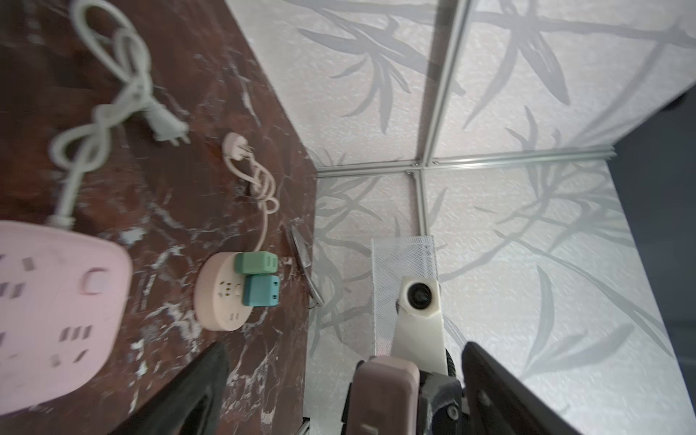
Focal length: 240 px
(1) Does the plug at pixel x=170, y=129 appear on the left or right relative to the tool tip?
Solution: Left.
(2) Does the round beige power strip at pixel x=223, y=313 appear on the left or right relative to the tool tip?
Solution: Left.
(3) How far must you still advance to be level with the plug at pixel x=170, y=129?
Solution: Around 0.206 m.
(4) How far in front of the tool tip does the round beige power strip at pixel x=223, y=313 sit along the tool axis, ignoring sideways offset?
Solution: Around 0.170 m.
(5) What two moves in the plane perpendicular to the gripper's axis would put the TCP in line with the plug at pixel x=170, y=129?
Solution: Left by 0.180 m, then up by 0.050 m.
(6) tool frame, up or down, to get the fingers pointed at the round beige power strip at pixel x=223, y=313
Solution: Down.
